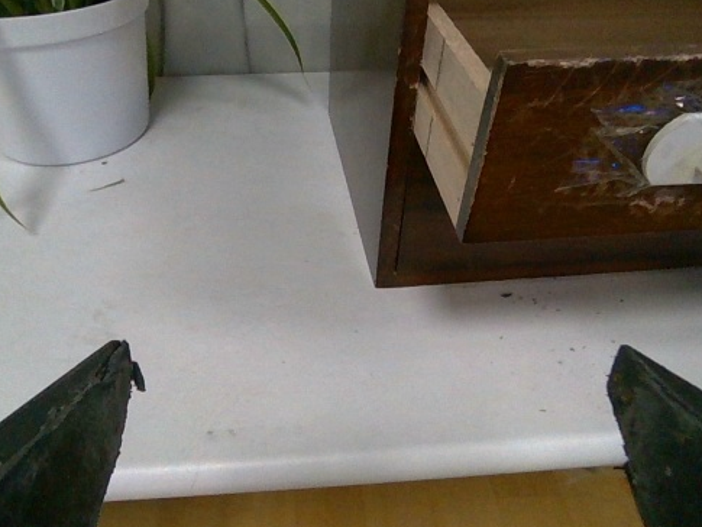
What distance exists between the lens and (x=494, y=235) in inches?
9.33

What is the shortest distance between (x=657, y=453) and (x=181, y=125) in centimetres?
53.2

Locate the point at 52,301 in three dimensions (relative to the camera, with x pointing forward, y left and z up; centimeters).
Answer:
(35.9, 19.2, -2.5)

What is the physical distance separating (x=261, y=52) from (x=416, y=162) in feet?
1.228

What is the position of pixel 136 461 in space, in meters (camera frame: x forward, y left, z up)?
(0.278, 0.105, -0.097)

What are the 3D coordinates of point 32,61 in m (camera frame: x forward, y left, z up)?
(0.406, 0.234, 0.149)

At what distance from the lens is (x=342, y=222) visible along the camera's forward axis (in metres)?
0.440

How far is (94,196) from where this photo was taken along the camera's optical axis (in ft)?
1.478

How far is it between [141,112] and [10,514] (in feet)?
1.656

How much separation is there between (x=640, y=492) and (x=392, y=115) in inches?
9.24

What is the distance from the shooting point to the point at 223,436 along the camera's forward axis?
0.957ft

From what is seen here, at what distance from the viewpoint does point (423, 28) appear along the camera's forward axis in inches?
10.66

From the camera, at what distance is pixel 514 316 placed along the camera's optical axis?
0.368 meters

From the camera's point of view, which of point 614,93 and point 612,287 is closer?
point 614,93

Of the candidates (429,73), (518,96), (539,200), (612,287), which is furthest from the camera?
(612,287)

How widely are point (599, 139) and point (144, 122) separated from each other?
0.433 metres

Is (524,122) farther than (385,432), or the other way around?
(385,432)

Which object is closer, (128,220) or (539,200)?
(539,200)

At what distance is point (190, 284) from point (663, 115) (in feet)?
0.929

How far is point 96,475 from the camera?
0.085 metres

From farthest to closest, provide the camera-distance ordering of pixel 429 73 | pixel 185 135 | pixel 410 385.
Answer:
pixel 185 135 → pixel 410 385 → pixel 429 73

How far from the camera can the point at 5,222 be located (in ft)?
1.374

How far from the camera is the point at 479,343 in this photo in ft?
1.146
